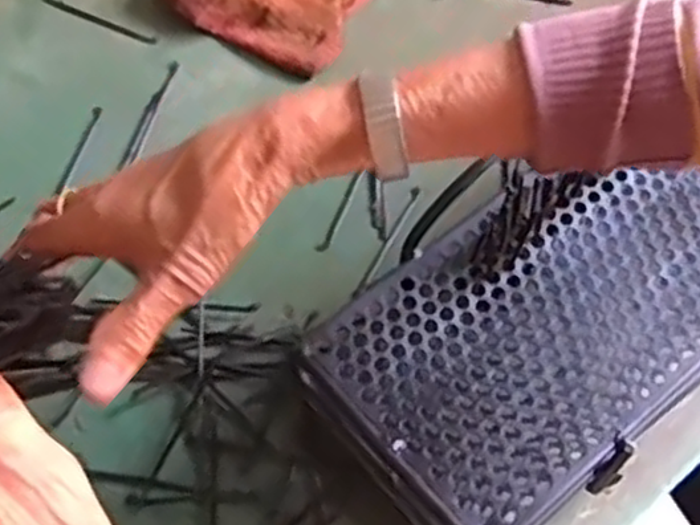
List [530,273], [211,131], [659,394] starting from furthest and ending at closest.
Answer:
[530,273]
[659,394]
[211,131]

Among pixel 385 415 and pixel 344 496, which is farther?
pixel 344 496

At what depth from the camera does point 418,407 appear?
452 millimetres

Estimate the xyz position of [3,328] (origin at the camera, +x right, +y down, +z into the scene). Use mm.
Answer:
(-158, 30, 395)

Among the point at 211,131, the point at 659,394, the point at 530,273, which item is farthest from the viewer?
the point at 530,273

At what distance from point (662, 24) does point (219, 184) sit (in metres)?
0.185

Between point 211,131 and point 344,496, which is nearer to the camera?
point 211,131

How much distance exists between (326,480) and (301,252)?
0.522 feet

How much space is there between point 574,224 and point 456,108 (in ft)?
0.601

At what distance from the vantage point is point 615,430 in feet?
1.435

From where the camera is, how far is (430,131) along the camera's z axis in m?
0.356

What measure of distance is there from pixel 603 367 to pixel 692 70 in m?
0.180

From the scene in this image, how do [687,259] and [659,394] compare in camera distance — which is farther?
[687,259]

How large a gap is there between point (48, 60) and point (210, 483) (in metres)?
0.377

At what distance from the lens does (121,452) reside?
51.4 centimetres

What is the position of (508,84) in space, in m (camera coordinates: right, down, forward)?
(0.063, -0.071, 0.346)

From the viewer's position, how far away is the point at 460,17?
2.331 ft

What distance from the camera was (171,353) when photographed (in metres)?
0.550

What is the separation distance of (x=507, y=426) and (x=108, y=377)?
0.206 meters

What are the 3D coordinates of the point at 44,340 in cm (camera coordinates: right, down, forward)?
(-14.3, 3.6, 40.5)

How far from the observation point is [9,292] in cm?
39.7

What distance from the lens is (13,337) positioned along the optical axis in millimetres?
398

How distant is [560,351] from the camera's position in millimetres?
467
